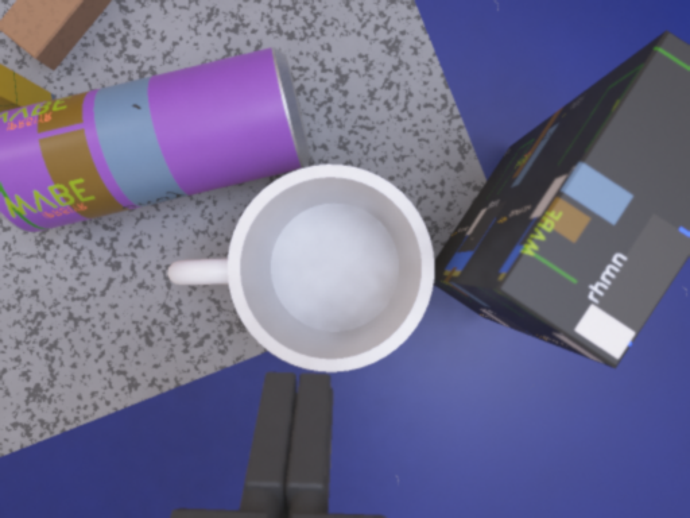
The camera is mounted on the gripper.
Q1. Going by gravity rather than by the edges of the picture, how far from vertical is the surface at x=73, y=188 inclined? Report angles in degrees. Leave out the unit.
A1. 49

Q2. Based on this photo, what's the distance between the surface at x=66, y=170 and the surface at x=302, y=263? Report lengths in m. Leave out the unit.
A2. 0.107

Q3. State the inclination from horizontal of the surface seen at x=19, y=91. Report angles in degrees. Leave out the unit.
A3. 90

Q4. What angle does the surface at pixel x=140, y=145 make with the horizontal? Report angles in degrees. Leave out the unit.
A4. 18

